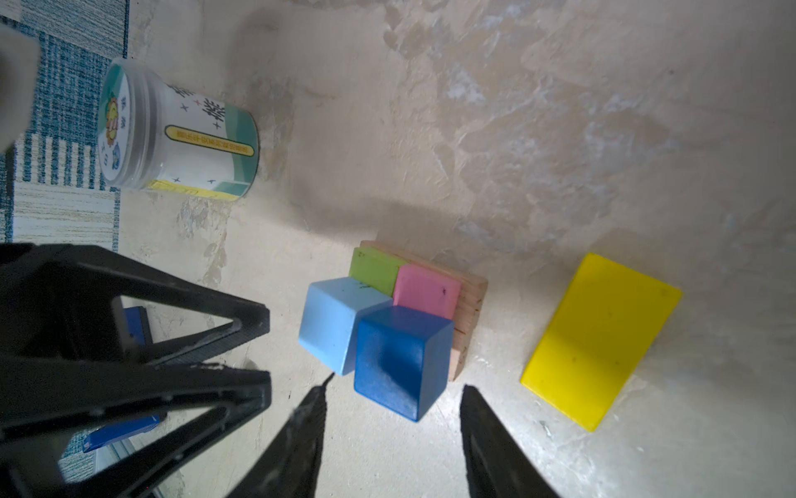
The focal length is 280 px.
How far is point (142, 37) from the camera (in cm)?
40.4
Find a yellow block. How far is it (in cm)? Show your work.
Pixel: (617, 305)
Edge pixels: (551, 404), (636, 271)
Apparent size = √((636 - 551)² + (404 - 271)²) = 158 px
Actual size ≈ 5.9 cm
Distance from the camera = focal length · actual size / apparent size = 280 · 5.9 / 158 = 10.5 cm
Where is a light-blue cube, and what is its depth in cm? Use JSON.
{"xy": [341, 299], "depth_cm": 12.2}
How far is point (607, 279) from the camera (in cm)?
10.6
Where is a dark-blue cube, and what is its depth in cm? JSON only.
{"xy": [404, 341], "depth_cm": 10.2}
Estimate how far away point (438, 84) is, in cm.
15.8
